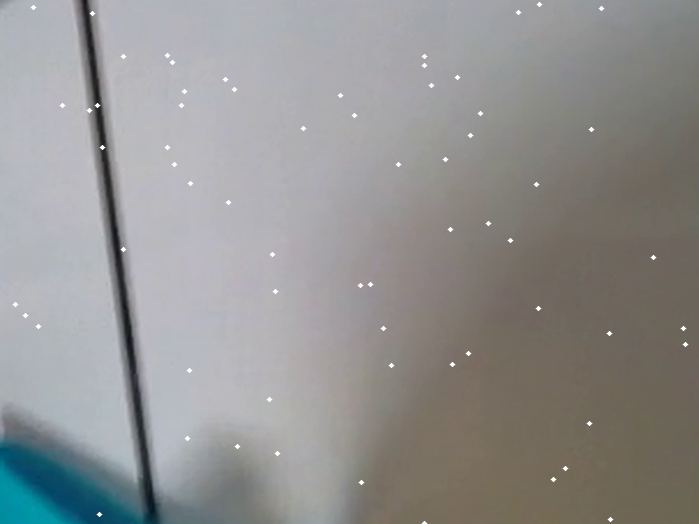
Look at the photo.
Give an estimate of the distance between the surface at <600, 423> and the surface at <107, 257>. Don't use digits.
Seven centimetres.
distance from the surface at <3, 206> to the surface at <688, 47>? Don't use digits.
Eleven centimetres.
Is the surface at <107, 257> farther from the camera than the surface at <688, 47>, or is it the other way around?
The surface at <107, 257>.
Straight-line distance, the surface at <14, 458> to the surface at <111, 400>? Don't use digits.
Three centimetres.
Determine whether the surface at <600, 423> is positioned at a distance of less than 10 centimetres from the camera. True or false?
True.
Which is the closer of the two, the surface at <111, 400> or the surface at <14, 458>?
The surface at <111, 400>.
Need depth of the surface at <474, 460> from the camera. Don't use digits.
Eight centimetres.
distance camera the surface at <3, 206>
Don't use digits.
Fifteen centimetres.
